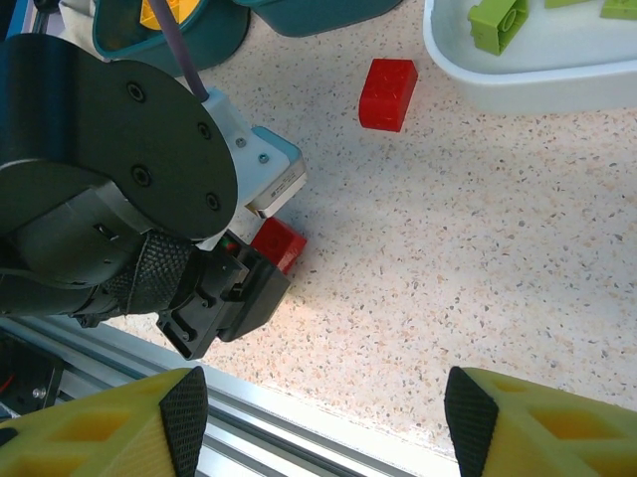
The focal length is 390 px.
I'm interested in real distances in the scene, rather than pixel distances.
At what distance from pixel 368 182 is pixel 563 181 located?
0.418 feet

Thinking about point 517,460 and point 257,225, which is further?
point 257,225

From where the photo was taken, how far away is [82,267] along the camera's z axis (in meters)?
0.115

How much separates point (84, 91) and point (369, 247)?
217 millimetres

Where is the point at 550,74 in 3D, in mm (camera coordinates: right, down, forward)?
(113, -82, 188)

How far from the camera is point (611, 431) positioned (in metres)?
0.061

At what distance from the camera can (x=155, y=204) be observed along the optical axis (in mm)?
105

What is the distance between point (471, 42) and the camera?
0.907 feet

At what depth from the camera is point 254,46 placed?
1.239 feet

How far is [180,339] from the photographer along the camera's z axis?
0.219 meters

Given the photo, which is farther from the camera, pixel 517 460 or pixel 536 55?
pixel 536 55

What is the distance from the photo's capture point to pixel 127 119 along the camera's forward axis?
10.4cm

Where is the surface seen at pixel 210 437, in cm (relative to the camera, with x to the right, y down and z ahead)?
(-9.0, 16.1, 31.8)

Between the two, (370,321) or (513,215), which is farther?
(370,321)

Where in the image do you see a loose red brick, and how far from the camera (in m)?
[388, 94], 0.279 m

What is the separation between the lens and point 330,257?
0.298m

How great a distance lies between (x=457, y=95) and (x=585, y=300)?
0.158m

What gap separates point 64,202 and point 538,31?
0.963 ft
